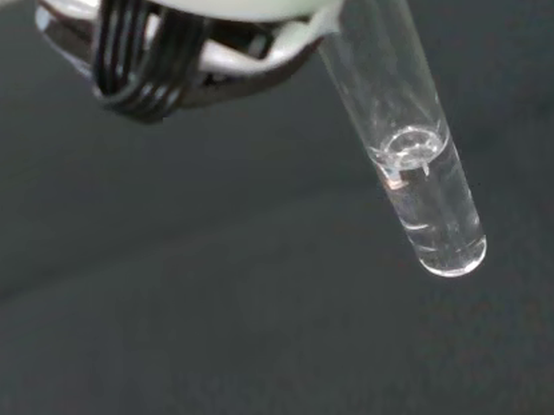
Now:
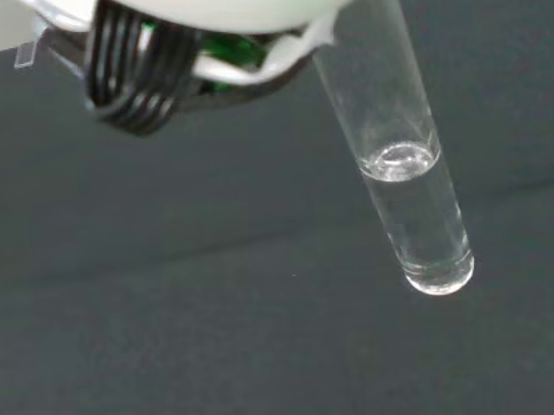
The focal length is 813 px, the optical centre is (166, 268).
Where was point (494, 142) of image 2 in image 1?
[304, 133]
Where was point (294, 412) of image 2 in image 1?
out of view
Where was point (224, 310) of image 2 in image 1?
[13, 364]
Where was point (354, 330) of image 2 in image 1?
[151, 372]
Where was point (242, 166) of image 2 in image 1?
[42, 190]
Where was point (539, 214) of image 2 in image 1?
[349, 211]
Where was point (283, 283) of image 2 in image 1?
[78, 324]
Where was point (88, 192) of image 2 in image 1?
out of view
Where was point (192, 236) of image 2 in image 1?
out of view
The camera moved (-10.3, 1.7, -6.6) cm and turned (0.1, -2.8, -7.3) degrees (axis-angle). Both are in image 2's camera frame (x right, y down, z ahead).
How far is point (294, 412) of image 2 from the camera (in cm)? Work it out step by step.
Same point in image 1: out of view, so can't triangulate
Depth ≈ 44.8 cm
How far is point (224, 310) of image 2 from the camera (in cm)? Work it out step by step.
Same point in image 1: (13, 364)
Lens distortion: small
Corrected for the turn = (13, 364) rotated by (-0.1, 2.8, 7.3) degrees = (43, 347)
Shift in x = 43 - 224 = -181 px
Pixels from centre = 43 - 166 = -123 px
Depth = (focal length · move right - pixels from centre · move ahead) / shift = (813 · (-10.3) - (-123) · (-6.6)) / (-181) = (-8373.9 - 811.8) / (-181) = -9185.7 / (-181) = 50.7 cm
